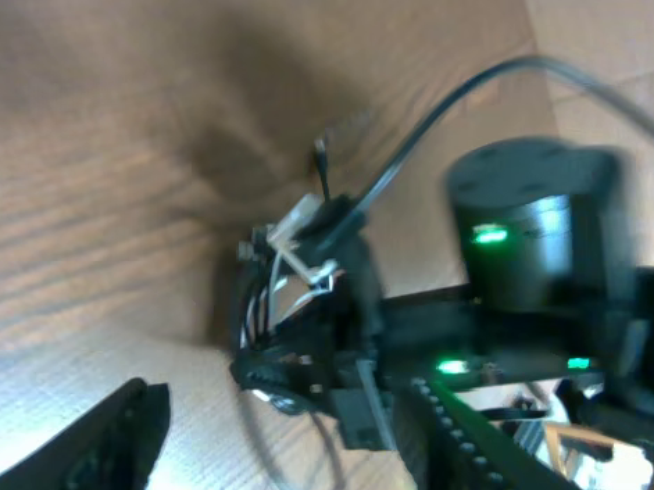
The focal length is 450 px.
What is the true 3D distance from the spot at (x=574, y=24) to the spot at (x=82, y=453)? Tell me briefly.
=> 33.8 inches or so.
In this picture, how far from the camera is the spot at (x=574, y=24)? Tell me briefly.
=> Approximately 28.3 inches.
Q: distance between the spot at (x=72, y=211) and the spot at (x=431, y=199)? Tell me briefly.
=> It's about 15.0 inches.
